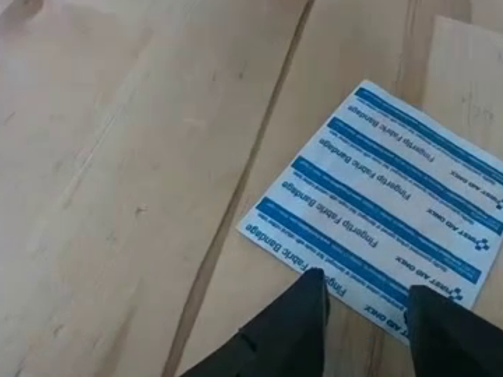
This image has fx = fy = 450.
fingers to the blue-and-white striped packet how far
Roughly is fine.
approx. 4 cm

